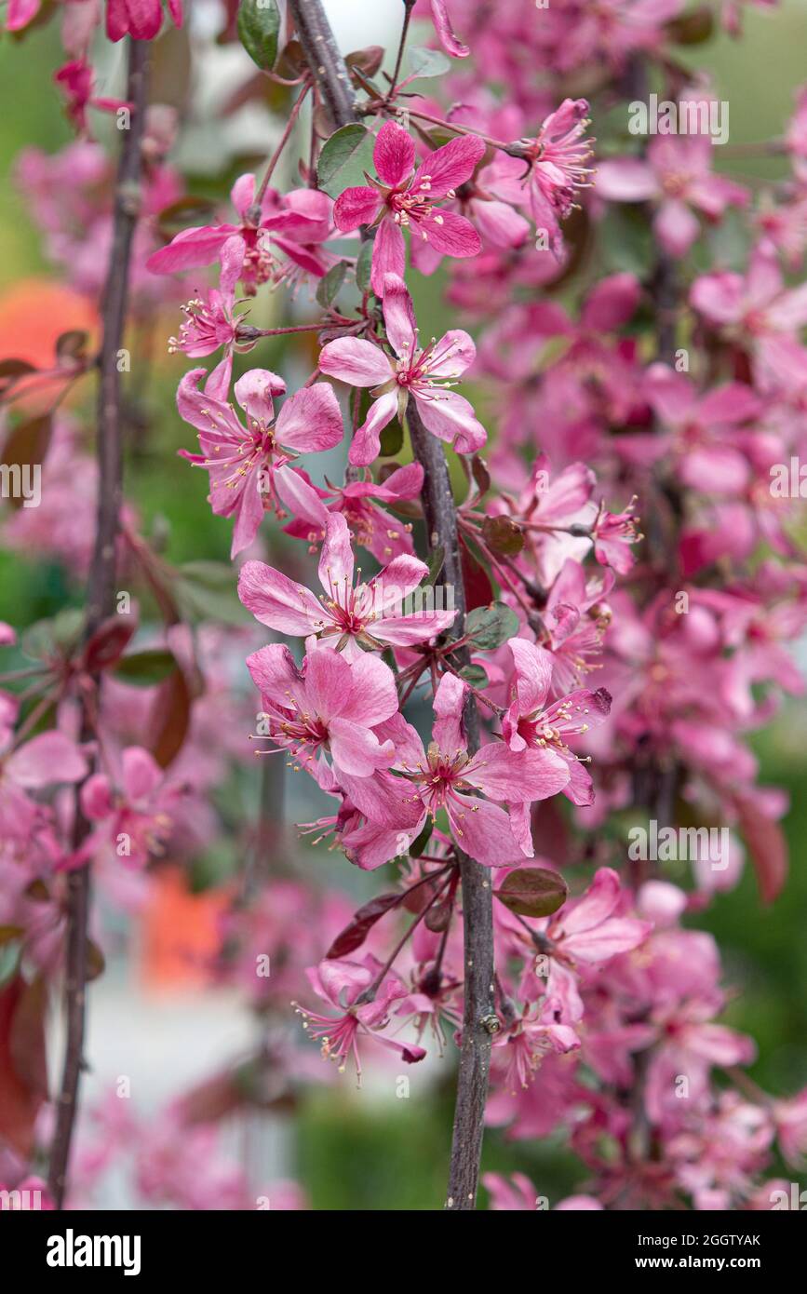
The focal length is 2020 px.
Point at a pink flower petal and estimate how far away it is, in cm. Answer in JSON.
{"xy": [372, 430], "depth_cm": 34.2}
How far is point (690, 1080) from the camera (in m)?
0.505
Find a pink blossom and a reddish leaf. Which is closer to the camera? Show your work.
Pink blossom: at (457, 786), depth ~ 34.5 cm
Reddish leaf: at (764, 849), depth ~ 53.9 cm
Compare the depths: 34.5 < 53.9
Closer to the camera: pink blossom
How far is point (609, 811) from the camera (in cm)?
53.5
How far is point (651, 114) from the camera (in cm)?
54.4
